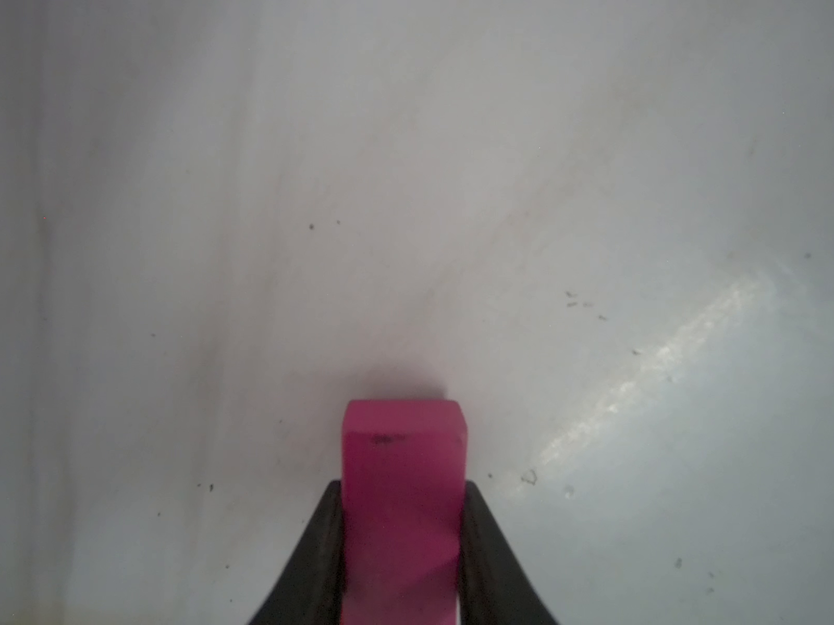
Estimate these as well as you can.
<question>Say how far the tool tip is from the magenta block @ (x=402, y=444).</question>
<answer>Roughly 28 millimeters</answer>
